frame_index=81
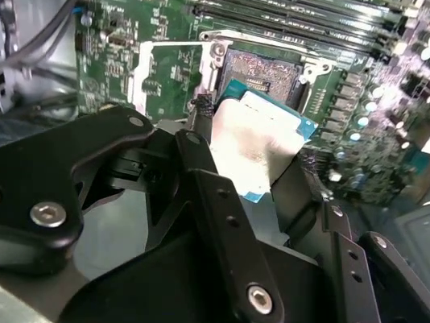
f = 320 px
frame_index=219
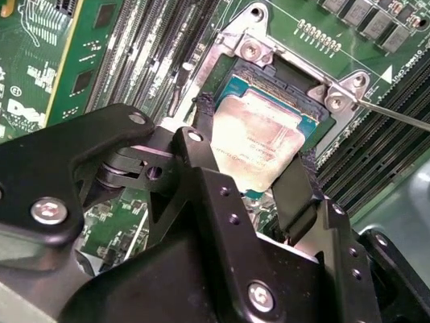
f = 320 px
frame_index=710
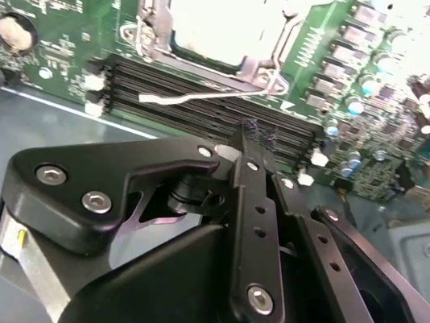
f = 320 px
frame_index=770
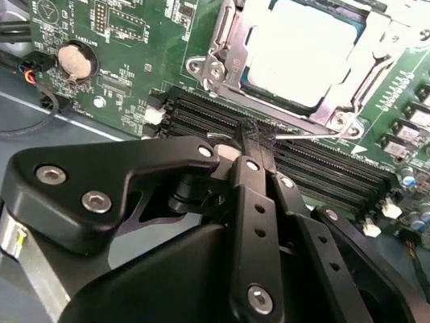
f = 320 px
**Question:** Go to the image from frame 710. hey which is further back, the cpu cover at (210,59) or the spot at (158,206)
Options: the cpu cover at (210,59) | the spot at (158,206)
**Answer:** the cpu cover at (210,59)

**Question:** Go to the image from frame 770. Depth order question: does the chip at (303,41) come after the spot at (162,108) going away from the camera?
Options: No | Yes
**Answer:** No

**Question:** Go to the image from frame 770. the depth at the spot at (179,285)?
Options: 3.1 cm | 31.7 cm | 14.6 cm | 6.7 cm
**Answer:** 6.7 cm

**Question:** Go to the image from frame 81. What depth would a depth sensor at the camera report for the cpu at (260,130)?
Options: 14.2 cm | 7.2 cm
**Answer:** 14.2 cm

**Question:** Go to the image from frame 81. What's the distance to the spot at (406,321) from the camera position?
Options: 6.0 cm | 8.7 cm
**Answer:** 8.7 cm

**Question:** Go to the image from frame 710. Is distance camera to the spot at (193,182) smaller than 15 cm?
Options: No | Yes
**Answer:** Yes

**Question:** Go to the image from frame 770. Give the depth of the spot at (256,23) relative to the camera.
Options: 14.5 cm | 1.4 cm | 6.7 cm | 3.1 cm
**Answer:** 14.5 cm

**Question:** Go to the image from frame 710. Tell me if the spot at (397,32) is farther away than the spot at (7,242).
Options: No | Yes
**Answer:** Yes

